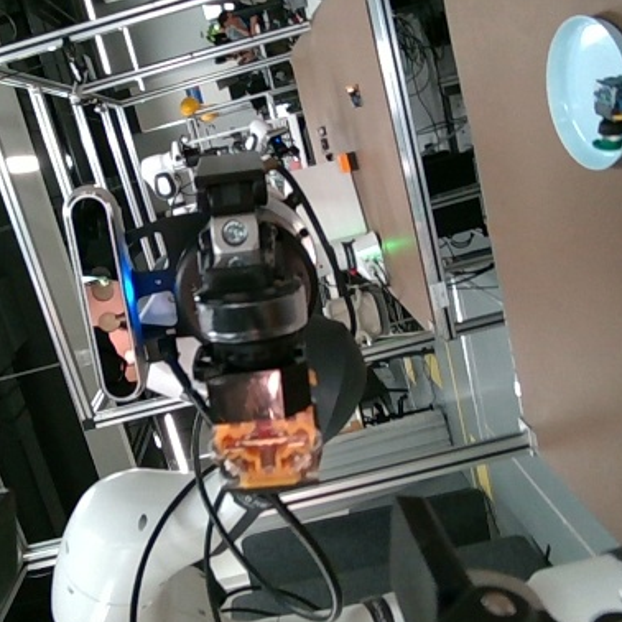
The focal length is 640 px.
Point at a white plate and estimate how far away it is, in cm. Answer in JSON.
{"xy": [593, 51], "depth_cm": 73.6}
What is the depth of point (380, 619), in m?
0.696
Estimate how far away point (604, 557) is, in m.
0.708
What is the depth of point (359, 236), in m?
2.613
